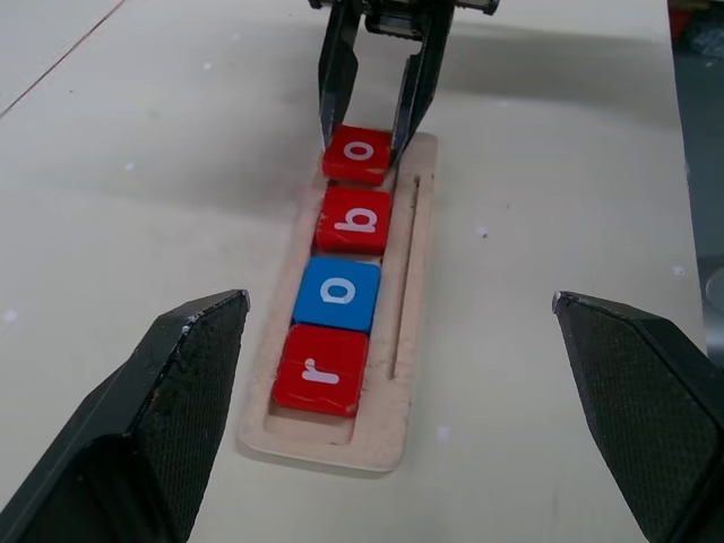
- For this image, is the wooden tray located at (408, 283) less than 38 centimeters away from the camera?
- yes
- Work out how far the letter blocks located at (345, 292) is from the camera's viewpoint. Measure in centimetres.
- 18.0 centimeters
- Say the depth of the spot at pixel (396, 285). Measure in centimetres.
- 18.6 centimeters
